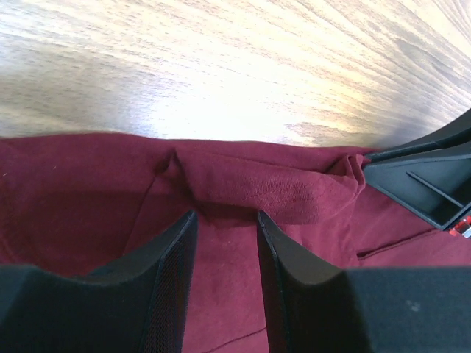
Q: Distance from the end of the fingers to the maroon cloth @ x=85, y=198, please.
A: My estimate: 7 cm.
